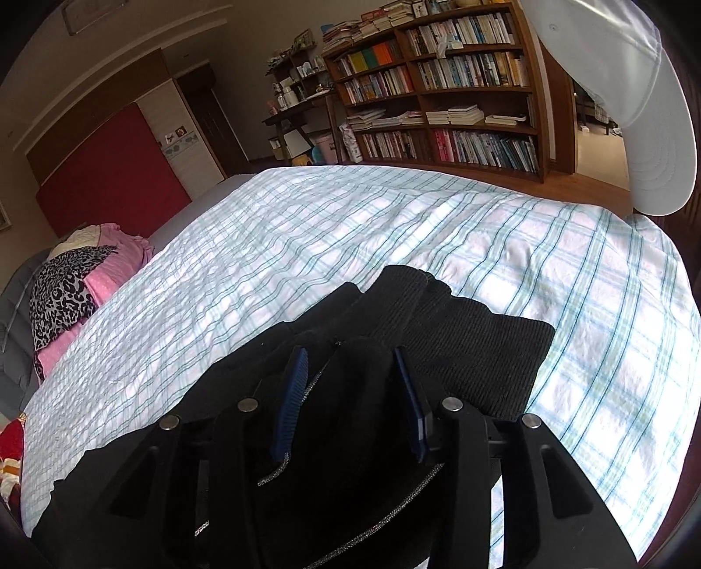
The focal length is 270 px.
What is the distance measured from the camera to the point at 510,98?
3.636 ft

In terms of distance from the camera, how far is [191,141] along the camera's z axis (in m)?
2.89

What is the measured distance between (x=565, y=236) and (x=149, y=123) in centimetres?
394.8

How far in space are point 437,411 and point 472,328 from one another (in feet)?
0.23

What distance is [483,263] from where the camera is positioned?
0.554ft

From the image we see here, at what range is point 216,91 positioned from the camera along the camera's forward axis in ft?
12.53

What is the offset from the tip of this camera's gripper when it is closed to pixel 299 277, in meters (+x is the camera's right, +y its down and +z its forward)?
(-0.051, -0.045, 0.154)

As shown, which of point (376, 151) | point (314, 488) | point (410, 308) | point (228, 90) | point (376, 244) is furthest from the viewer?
point (228, 90)

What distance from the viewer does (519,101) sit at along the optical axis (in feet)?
3.51

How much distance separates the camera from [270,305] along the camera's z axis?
0.887 feet

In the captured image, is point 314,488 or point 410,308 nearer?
point 314,488

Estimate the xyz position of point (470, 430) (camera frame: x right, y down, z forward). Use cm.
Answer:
(3.5, 4.1, 6.3)

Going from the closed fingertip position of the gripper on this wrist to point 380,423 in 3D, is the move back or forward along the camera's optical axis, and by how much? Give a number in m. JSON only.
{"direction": "back", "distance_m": 0.024}

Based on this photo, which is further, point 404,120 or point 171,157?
point 171,157

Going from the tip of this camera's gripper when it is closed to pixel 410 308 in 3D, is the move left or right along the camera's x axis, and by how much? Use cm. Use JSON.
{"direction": "right", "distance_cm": 3.5}

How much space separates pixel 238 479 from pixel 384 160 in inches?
97.99

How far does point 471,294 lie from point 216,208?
0.64m

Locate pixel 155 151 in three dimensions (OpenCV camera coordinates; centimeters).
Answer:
(-232.6, -164.9, 237.5)

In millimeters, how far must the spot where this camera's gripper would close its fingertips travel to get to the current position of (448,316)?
60

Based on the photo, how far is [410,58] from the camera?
1.28 m

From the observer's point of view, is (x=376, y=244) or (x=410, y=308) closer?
(x=410, y=308)

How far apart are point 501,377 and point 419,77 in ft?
6.55

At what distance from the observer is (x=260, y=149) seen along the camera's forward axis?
4014mm

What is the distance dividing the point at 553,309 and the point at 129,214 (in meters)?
3.66

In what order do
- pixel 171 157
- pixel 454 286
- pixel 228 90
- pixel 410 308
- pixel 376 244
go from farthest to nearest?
1. pixel 228 90
2. pixel 171 157
3. pixel 376 244
4. pixel 454 286
5. pixel 410 308

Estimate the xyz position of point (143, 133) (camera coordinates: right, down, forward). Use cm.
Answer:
(-246.4, -186.3, 218.3)

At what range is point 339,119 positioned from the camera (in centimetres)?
211.8
